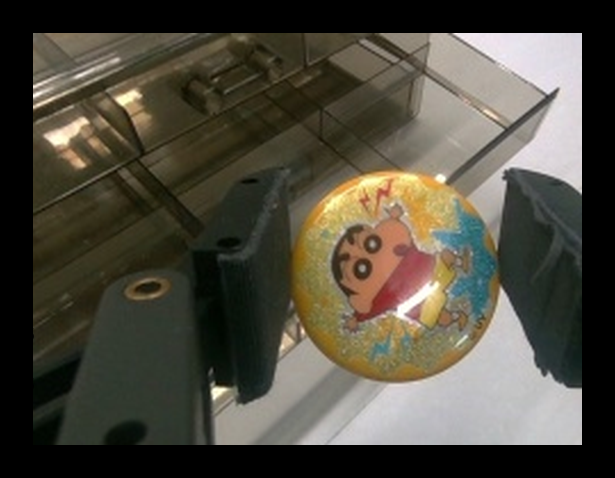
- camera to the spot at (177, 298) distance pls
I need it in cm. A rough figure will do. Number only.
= 8
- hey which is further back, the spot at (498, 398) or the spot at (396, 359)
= spot at (498, 398)
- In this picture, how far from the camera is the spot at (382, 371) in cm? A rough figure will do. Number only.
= 10
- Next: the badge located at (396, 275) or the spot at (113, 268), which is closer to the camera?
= badge located at (396, 275)
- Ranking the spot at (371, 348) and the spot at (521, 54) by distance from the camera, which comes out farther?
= spot at (521, 54)
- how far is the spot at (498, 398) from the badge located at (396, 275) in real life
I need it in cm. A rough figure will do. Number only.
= 12
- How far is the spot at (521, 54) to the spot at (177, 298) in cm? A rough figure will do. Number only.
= 33
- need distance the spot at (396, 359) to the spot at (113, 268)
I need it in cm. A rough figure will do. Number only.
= 16
